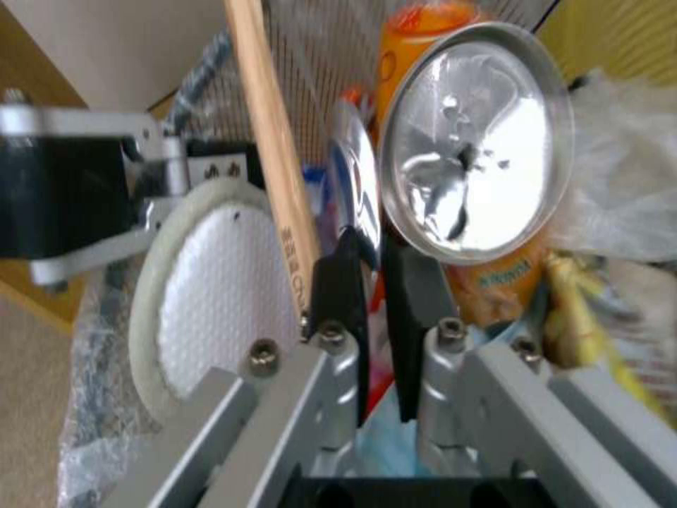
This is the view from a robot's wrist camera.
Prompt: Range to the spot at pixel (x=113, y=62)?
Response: 77.7 cm

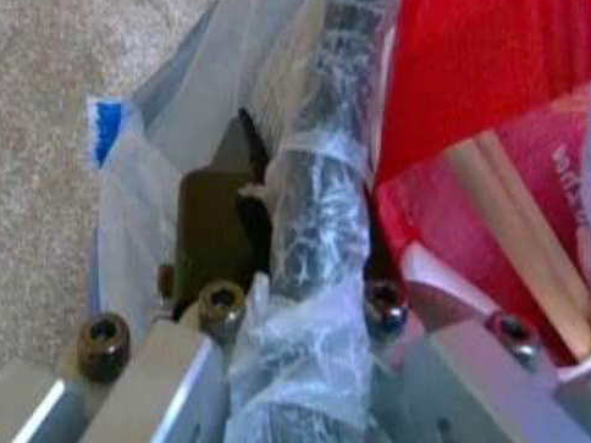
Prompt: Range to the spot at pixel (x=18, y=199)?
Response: 36.0 cm

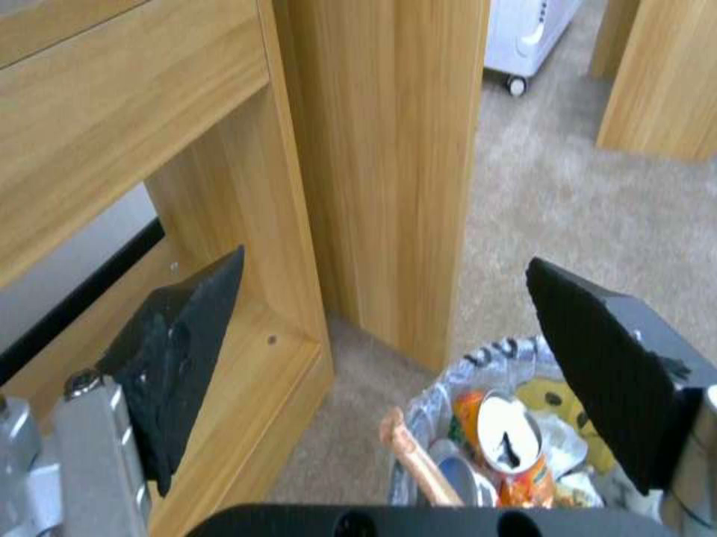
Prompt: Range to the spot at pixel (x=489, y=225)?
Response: 86.5 cm

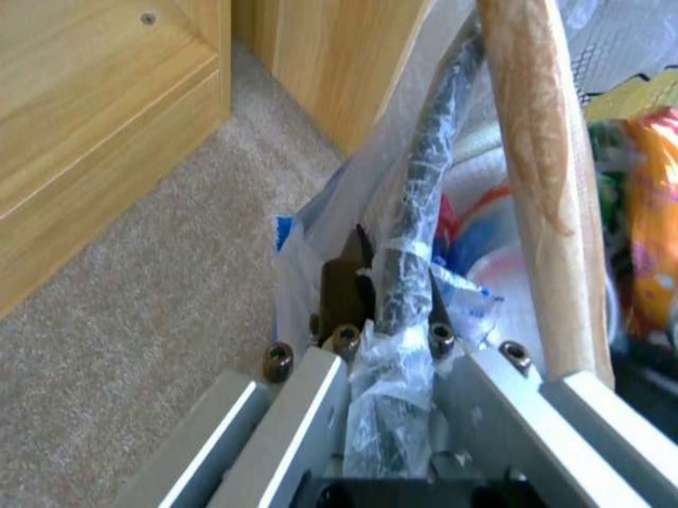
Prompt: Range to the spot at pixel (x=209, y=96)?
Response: 40.4 cm

